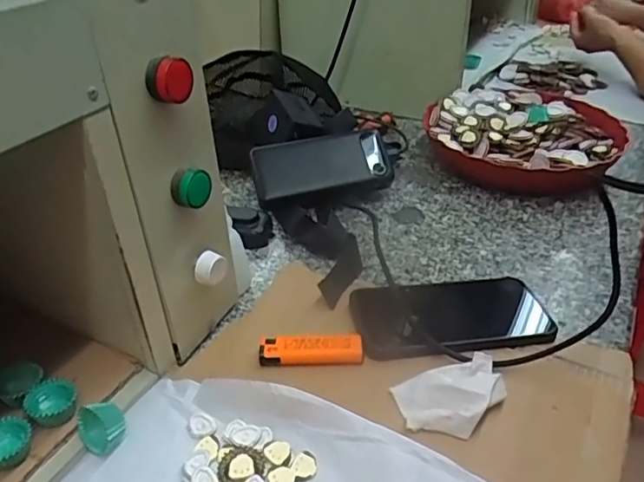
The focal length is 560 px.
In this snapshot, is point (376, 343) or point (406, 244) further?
point (406, 244)

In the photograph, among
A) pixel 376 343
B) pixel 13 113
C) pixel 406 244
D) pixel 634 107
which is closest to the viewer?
pixel 13 113

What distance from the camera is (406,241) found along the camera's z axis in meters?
0.587

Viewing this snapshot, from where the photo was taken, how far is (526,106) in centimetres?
73.7

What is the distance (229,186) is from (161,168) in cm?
31.9

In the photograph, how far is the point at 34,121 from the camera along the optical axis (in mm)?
302

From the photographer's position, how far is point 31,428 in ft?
1.207

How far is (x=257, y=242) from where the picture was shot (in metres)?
0.578

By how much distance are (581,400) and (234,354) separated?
0.861 feet

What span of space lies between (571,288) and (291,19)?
0.721m

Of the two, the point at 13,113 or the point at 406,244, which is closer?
the point at 13,113

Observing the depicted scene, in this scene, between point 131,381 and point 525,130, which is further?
point 525,130

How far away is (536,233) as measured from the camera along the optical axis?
0.594m

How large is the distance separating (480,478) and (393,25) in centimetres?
63.5

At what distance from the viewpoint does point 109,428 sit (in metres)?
0.364

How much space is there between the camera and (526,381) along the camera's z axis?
0.416m

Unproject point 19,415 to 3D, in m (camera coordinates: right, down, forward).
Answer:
(-0.201, 0.116, 0.372)

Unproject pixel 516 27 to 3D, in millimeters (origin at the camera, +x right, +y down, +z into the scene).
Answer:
(422, -464, 1211)

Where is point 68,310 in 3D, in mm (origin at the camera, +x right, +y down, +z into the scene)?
(-201, 55, 442)

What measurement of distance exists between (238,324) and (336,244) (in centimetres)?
13.4

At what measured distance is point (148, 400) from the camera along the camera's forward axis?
405 mm

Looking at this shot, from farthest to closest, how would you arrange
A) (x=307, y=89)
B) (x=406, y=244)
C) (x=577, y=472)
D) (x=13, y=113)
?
(x=307, y=89), (x=406, y=244), (x=577, y=472), (x=13, y=113)

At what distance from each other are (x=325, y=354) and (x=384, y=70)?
0.560m
